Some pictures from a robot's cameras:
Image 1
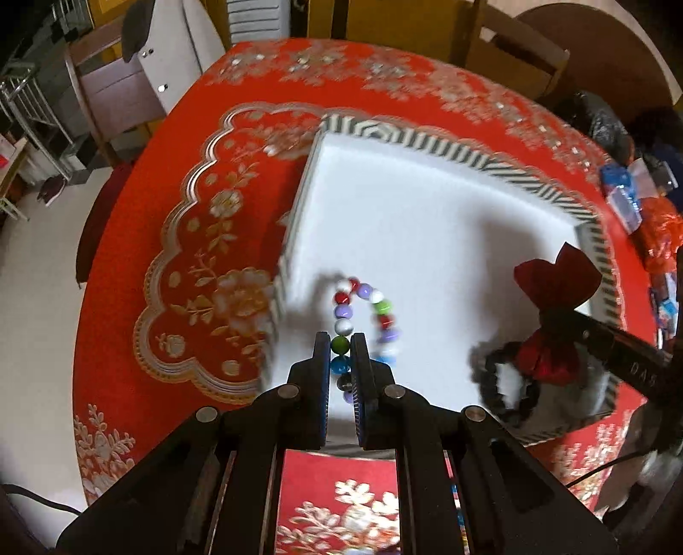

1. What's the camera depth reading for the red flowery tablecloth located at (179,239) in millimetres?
~175 millimeters.
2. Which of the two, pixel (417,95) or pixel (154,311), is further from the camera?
Pixel (417,95).
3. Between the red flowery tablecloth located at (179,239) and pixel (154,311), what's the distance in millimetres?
~58 millimeters.
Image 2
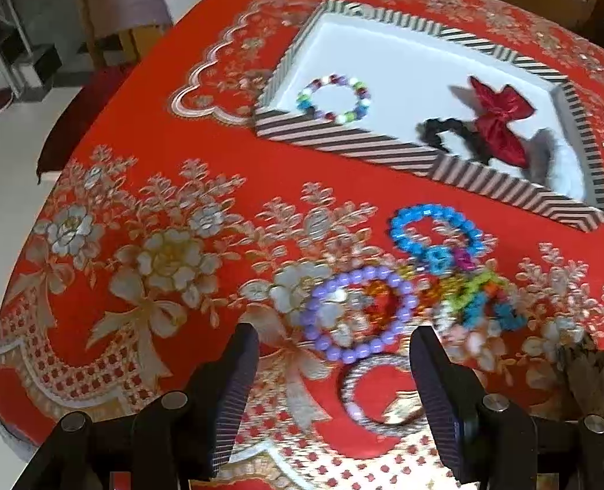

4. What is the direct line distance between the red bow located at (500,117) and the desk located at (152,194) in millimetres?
~328 millimeters.
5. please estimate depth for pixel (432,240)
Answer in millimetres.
~256 millimeters.
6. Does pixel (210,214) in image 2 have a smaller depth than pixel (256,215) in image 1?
No.
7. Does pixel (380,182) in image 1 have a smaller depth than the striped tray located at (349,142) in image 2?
Yes.
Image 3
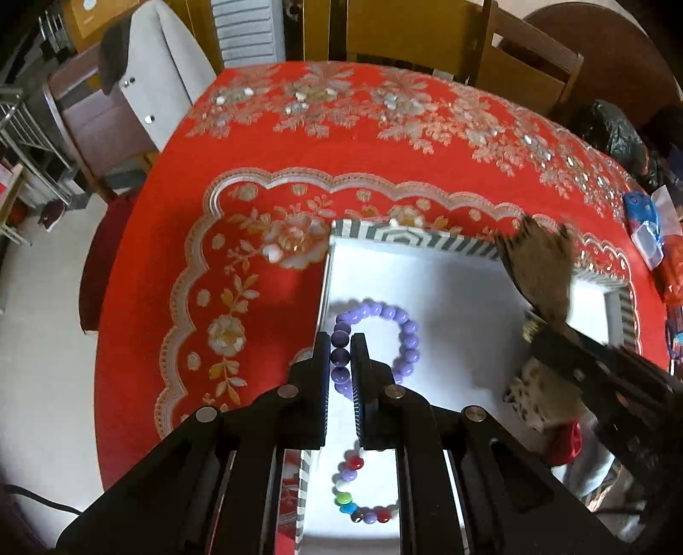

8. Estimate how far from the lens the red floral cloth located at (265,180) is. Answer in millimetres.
~204 millimeters.
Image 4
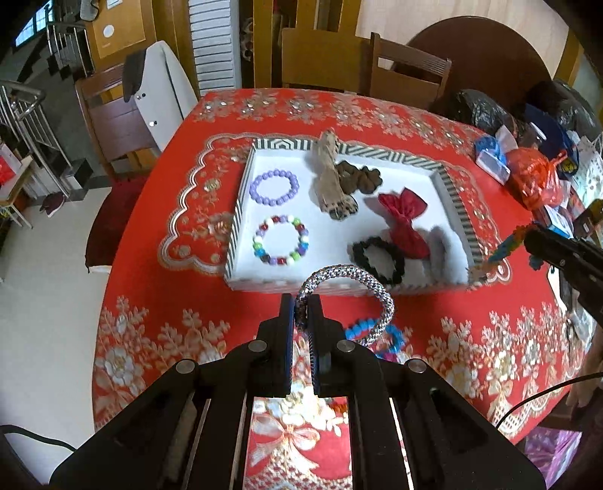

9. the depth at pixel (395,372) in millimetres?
~65 millimeters.
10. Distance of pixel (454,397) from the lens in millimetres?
~45 millimeters.
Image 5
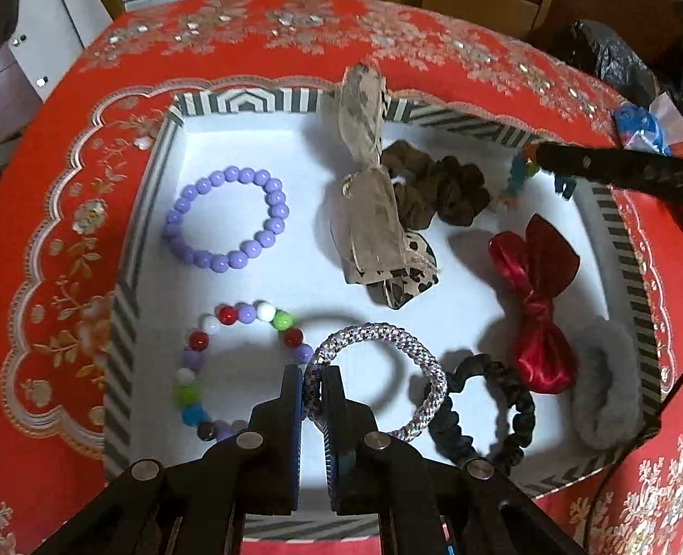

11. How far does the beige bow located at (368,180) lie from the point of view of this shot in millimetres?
~165 millimeters.
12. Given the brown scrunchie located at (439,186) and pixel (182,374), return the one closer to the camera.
Pixel (182,374).
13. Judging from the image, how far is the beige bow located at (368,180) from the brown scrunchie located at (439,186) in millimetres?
~50 millimeters.
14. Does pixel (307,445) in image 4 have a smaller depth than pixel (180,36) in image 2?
Yes.
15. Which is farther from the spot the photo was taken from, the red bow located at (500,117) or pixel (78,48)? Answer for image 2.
Pixel (78,48).
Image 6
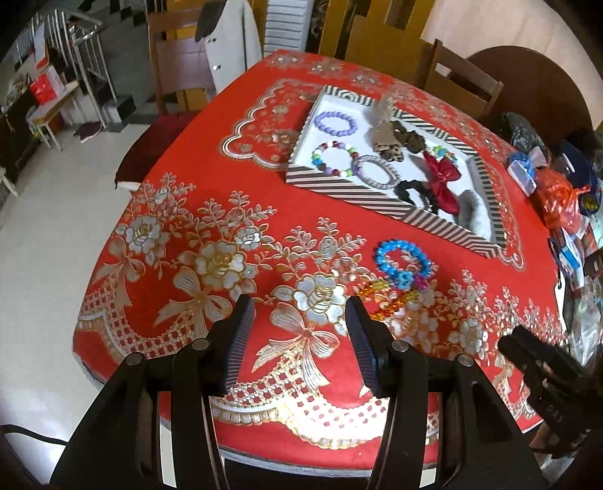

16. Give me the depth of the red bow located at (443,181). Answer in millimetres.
~293 millimeters.
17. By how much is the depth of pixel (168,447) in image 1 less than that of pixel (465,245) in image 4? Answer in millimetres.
238 millimeters.
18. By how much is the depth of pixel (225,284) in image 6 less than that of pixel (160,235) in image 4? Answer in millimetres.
64 millimeters.
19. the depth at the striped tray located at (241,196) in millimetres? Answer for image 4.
~276 millimeters.
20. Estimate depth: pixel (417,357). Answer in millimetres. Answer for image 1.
~163 millimeters.
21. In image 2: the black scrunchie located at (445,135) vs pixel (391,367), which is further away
The black scrunchie located at (445,135).
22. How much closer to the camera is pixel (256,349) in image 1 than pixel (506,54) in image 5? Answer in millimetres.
196 millimeters.
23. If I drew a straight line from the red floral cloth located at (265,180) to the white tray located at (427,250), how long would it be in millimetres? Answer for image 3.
~141 millimeters.
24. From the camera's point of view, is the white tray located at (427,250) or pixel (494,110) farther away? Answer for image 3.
Pixel (494,110).
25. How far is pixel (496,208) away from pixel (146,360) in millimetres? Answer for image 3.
~324 millimeters.
